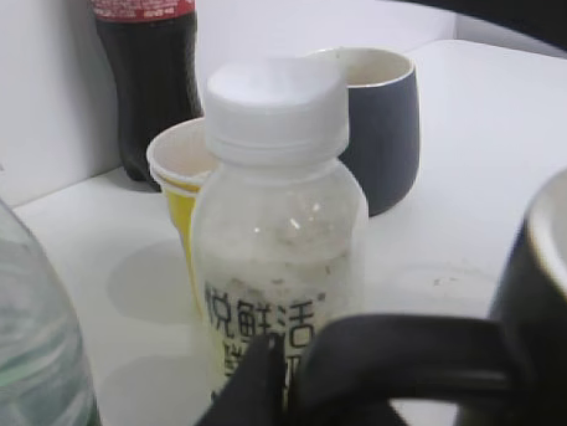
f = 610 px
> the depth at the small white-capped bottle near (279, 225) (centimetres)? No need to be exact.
17 centimetres.
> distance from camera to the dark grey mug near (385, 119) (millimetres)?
345 millimetres.
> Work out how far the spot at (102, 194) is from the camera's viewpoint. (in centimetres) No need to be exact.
42 centimetres.
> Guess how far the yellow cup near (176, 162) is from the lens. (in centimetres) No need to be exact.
28 centimetres.
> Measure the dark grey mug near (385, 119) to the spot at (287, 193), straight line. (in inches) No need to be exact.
8 inches.
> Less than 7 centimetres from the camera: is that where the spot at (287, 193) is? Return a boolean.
False
